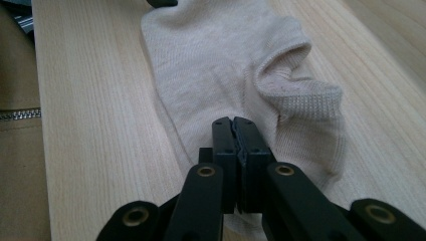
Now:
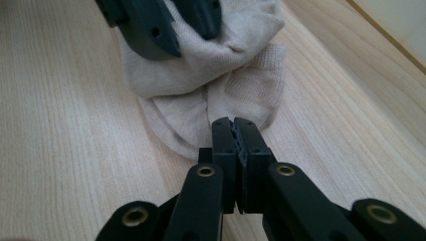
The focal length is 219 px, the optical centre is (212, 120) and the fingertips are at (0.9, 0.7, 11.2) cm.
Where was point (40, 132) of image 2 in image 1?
[93, 131]
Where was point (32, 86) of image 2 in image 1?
[84, 87]
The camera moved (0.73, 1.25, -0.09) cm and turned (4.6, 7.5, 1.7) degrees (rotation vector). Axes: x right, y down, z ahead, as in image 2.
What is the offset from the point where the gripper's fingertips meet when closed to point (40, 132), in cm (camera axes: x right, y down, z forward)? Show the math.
Same point in image 1: (93, 131)
Lens distortion: small
Without the rotation = (93, 131) rotated by (-4.6, -7.5, -1.7) degrees = (52, 155)
Parallax in y = 155 - 132 = 23 px
Pixels from centre = 155 - 120 = 35 px
Depth = (focal length * move down - pixels from centre * move ahead) / parallax = (219 * 1.25 - 35 * (-0.09)) / 23 = (273.75 - (-3.15)) / 23 = 276.9 / 23 = 12.0 cm
Right of the camera = (x - centre x) * depth / focal length = (40 - 212) * 12.0 / 219 = -9.4 cm
Down from the camera = (y - centre y) * depth / focal length = (132 - 120) * 12.0 / 219 = 0.7 cm
From the fingertips = (right, down, depth) - fingertips = (-9.4, 0.7, 12.0) - (0.9, 0.7, 11.2) = (-10.3, 0.0, 0.8) cm
Between the fingers? no
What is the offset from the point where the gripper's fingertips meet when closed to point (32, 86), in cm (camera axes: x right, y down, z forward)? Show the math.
Same point in image 1: (84, 87)
Lens distortion: small
Without the rotation = (84, 87) rotated by (-4.6, -7.5, -1.7) degrees = (43, 107)
Parallax in y = 107 - 86 = 21 px
Pixels from centre = 107 - 120 = -13 px
Depth = (focal length * move down - pixels from centre * move ahead) / parallax = (219 * 1.25 - (-13) * (-0.09)) / 21 = (273.75 - 1.17) / 21 = 272.58 / 21 = 13.0 cm
Right of the camera = (x - centre x) * depth / focal length = (32 - 212) * 13.0 / 219 = -10.7 cm
Down from the camera = (y - centre y) * depth / focal length = (86 - 120) * 13.0 / 219 = -2.0 cm
From the fingertips = (right, down, depth) - fingertips = (-10.7, -2.0, 13.0) - (0.9, 0.7, 11.2) = (-11.6, -2.7, 1.8) cm
Between the fingers? no
